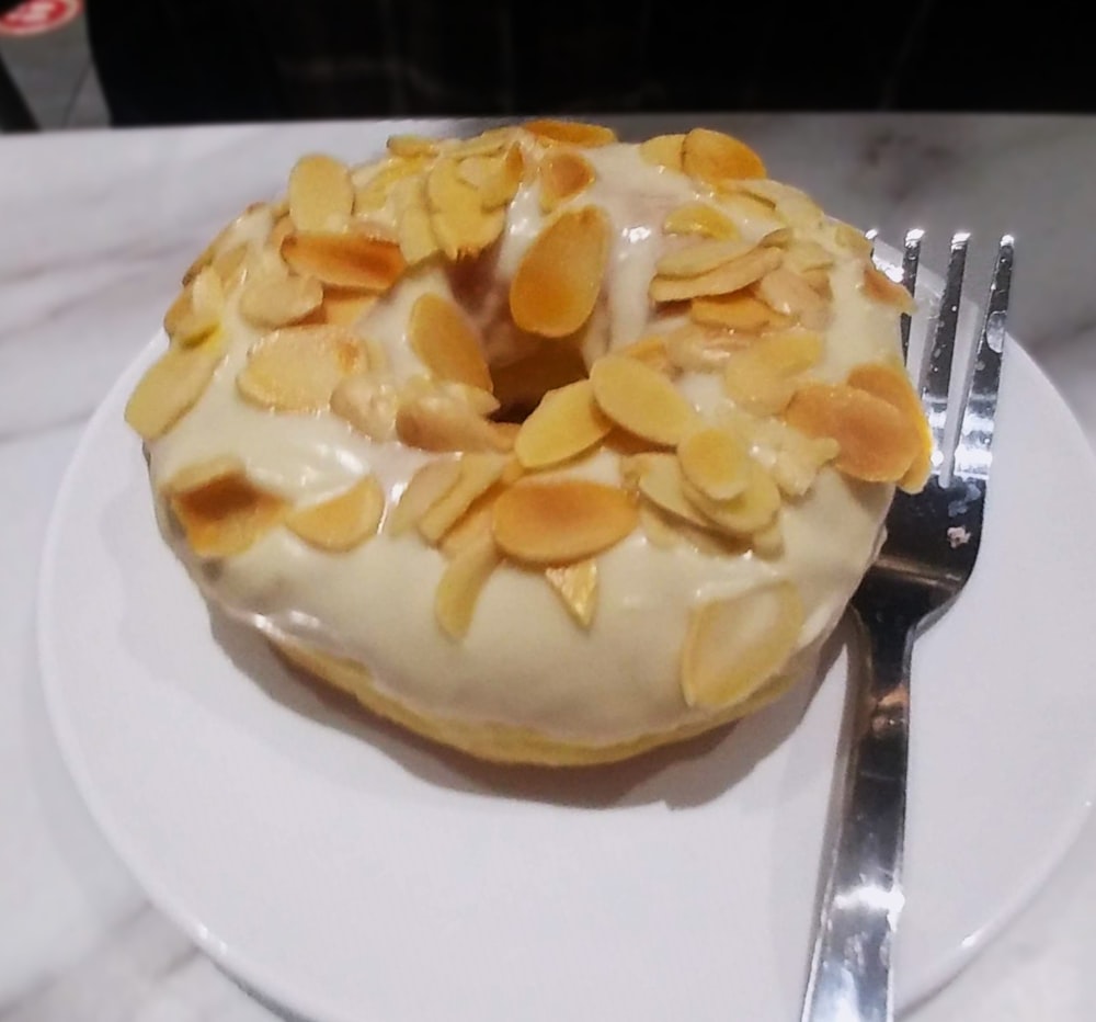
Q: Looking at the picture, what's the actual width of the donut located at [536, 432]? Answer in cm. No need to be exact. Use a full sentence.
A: The true width of the donut located at [536, 432] is 9 cm.
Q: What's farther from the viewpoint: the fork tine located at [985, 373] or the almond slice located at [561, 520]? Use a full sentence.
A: As for the fork tine located at [985, 373] and the almond slice located at [561, 520], the farther away is the fork tine.
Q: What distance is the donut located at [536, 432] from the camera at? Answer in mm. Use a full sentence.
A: The donut located at [536, 432] appears at a camera distance of 218 mm.
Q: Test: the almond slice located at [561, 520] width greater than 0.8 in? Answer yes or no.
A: no
